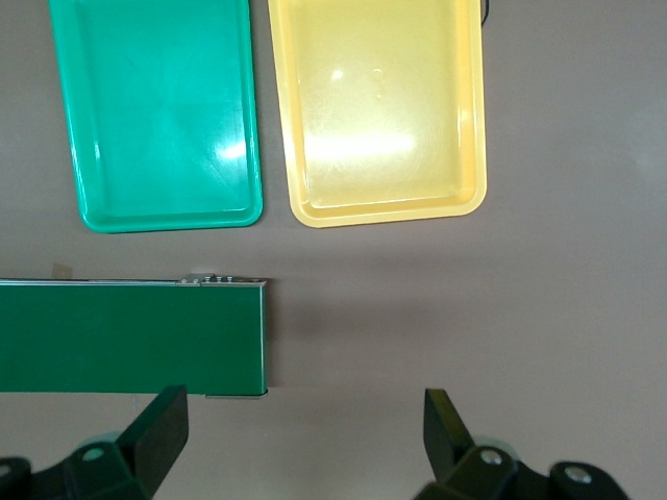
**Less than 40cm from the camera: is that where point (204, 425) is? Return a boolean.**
False

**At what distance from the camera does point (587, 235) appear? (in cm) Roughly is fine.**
57cm

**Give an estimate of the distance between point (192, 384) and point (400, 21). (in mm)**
558mm

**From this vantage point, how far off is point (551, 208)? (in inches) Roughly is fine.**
22in

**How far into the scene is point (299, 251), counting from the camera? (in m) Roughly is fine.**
0.58m

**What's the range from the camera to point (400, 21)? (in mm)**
531mm

